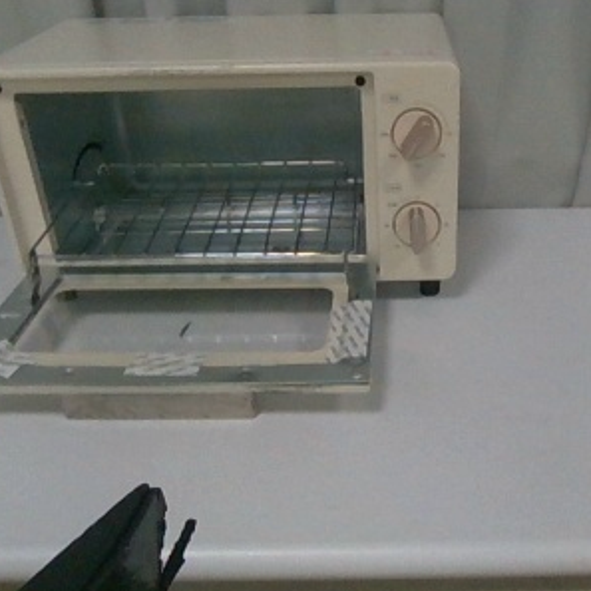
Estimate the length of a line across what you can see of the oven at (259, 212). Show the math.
Actual span ~ 35.3 cm
Endpoints: (5, 218), (457, 209)
Span in the image = sqrt((457 - 5)**2 + (218 - 209)**2) = 452 px
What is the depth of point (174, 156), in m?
0.745
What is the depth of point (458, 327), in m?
0.639
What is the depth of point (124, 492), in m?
0.478
